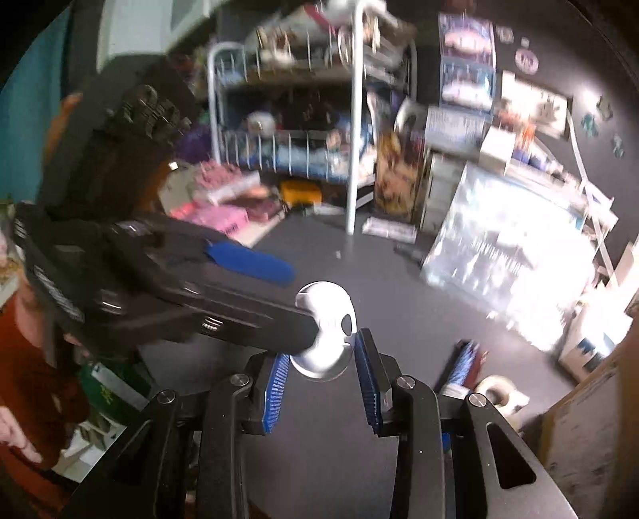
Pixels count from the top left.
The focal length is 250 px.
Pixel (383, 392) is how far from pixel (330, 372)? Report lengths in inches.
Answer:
1.8 in
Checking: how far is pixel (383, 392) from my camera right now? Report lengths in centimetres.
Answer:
7.4 cm
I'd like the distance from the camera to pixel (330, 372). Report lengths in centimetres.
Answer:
11.5 cm
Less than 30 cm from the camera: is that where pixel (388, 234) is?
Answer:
no
